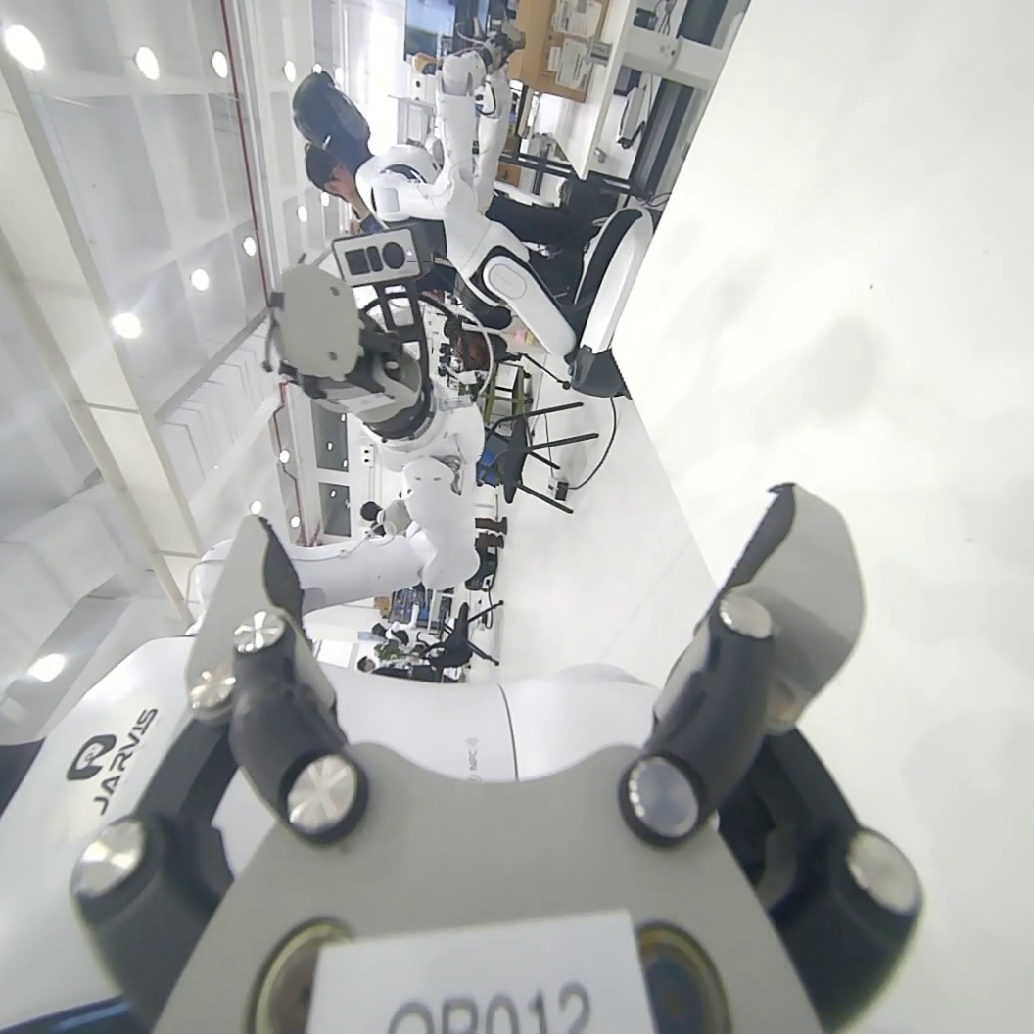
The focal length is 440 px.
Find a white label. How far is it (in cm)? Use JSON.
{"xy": [568, 974], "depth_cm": 4.5}
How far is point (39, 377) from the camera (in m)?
3.121
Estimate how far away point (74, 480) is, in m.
3.582
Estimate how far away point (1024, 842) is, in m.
0.144
